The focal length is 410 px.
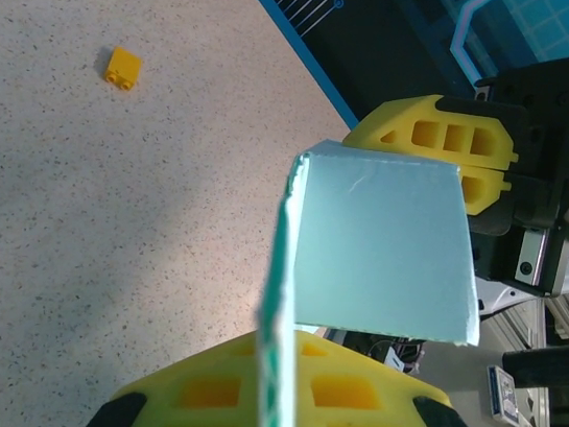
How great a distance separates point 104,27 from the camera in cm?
45.2

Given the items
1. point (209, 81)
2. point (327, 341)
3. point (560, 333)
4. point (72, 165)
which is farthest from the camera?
point (560, 333)

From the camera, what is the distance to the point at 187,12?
1.839ft

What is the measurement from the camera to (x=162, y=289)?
39.3 centimetres

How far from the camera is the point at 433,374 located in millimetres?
654

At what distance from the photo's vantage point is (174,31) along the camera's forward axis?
1.733 feet

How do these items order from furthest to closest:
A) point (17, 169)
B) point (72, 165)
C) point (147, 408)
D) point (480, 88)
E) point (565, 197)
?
1. point (72, 165)
2. point (17, 169)
3. point (480, 88)
4. point (565, 197)
5. point (147, 408)

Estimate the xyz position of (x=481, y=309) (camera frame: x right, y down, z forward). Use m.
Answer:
(0.235, 0.114, 0.491)

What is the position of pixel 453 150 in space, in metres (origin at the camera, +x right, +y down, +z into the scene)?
(0.068, -0.025, 0.165)

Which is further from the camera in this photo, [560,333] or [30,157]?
[560,333]

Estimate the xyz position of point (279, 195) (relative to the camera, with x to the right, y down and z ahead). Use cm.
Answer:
(-0.7, -2.4, 55.7)

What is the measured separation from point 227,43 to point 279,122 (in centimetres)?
14.1

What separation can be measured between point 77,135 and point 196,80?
7.52 inches

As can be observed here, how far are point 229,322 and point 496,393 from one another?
0.570 meters

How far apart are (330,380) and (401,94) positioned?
2.440 feet

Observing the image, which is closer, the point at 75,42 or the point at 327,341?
the point at 327,341

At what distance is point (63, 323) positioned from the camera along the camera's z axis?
0.324 metres

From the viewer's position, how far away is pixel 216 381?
0.233 feet

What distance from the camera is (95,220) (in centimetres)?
37.1

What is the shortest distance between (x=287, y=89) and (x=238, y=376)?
637 millimetres

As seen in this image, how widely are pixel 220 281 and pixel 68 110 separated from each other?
0.233 meters

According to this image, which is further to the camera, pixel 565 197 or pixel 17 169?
pixel 17 169

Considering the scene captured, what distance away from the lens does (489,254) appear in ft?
0.642
